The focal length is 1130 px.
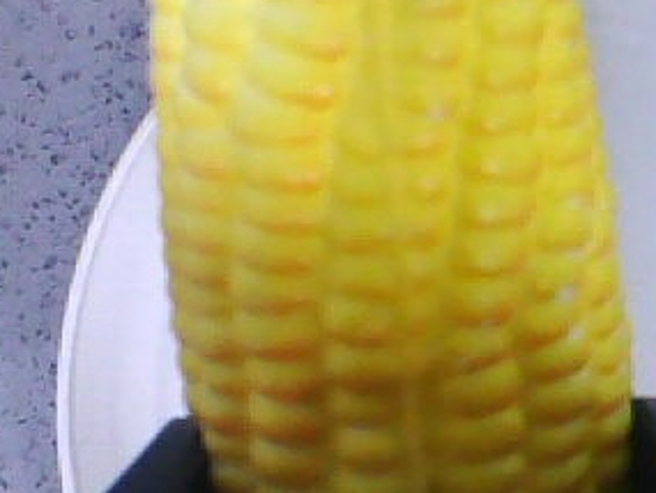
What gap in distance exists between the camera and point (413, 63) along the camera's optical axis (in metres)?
0.088

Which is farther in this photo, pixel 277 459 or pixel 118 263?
pixel 118 263

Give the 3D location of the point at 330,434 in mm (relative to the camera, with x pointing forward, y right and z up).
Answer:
(97, 0, -16)

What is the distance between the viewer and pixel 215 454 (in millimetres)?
105

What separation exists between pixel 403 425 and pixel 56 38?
0.202m

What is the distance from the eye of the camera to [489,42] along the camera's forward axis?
0.294ft

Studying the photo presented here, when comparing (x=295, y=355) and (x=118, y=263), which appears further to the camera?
(x=118, y=263)

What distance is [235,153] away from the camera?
0.302ft

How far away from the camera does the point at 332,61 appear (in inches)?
3.47

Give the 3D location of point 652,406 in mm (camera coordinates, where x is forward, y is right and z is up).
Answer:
(106, 31, -15)

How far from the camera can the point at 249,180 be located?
0.092 m

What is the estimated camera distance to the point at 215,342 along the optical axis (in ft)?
0.324

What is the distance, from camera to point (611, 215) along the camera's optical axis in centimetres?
10.2

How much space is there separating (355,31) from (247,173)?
0.048 feet

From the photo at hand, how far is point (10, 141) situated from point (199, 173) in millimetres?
195

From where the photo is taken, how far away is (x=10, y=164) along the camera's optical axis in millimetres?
277

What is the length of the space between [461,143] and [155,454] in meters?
0.041

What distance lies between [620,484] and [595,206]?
0.027 metres

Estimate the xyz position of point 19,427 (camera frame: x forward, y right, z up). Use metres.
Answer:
(0.276, -0.072, -0.042)
